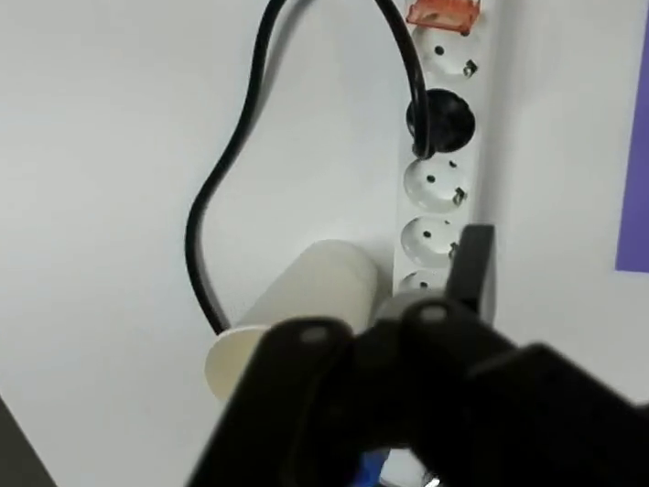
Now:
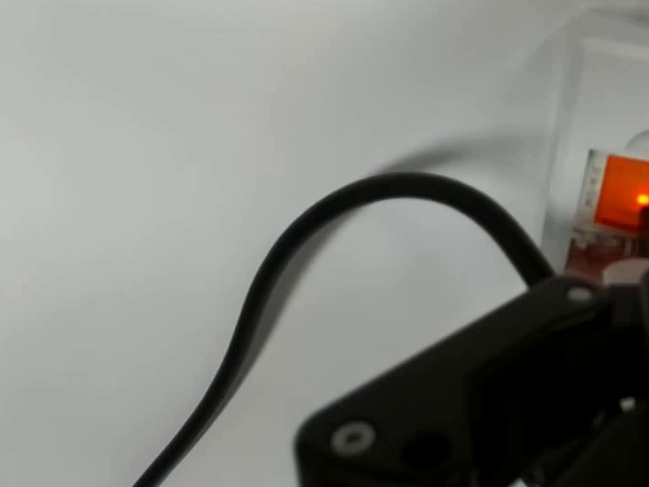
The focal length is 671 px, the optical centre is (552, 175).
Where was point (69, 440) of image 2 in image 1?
[160, 147]
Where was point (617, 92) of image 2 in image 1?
out of view
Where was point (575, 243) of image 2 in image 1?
out of view
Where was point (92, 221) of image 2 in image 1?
[171, 1]
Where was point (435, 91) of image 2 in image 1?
out of view
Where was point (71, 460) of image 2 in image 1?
[161, 161]
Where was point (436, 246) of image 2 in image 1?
[360, 12]
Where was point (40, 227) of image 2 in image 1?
[142, 5]
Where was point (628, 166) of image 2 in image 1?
out of view
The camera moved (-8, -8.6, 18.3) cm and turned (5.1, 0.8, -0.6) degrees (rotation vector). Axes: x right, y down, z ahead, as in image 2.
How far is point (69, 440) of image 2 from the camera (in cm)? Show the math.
Same point in image 1: (160, 147)
Lens distortion: small
Corrected for the turn = (160, 147) rotated by (-5.1, -0.8, 0.6) degrees = (147, 203)
Parallax in y = 203 - 440 = -237 px
Pixels from centre = 203 - 175 = 28 px
Depth = (focal length * move down - pixels from centre * move ahead) / parallax = (671 * (-8.6) - 28 * 18.3) / (-237) = (-5770.6 - 512.4) / (-237) = -6283 / (-237) = 26.5 cm
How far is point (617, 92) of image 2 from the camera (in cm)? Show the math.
Same point in image 1: out of view, so can't triangulate
Estimated depth ≈ 16.4 cm
